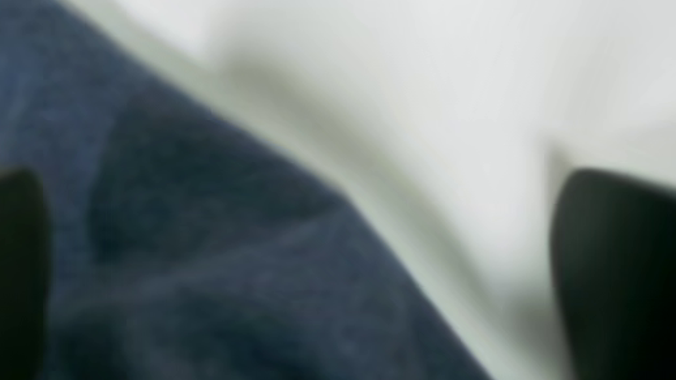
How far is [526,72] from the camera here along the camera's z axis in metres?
0.14

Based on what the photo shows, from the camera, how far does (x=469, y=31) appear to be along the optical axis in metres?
0.15

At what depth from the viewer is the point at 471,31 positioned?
0.484 ft

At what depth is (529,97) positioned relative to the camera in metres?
0.14

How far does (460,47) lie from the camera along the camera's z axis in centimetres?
14.8

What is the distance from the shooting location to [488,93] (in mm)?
145
